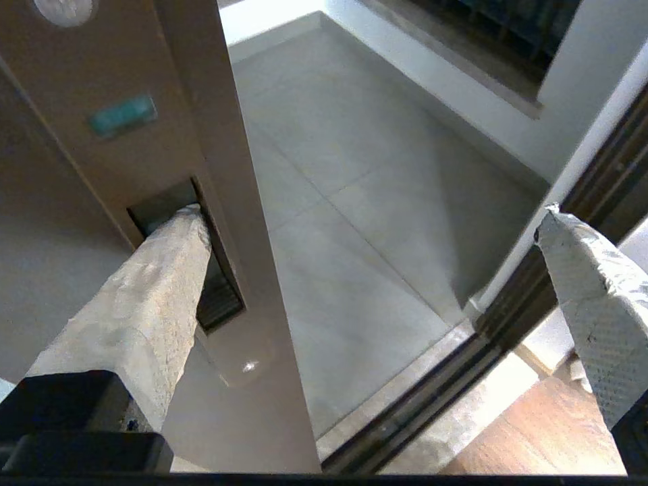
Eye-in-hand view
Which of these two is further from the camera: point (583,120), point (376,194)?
point (376,194)
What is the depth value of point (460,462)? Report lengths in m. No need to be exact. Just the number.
1.1
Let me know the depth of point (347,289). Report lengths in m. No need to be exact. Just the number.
1.4
